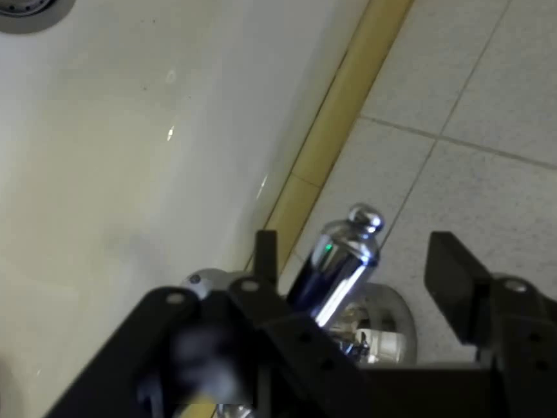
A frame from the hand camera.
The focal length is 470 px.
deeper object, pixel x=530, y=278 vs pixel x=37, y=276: pixel x=37, y=276
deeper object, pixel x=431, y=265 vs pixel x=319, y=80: pixel x=319, y=80
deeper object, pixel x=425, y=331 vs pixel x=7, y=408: pixel x=7, y=408
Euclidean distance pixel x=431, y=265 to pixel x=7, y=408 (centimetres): 51.9
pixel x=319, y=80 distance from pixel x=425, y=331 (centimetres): 20.4
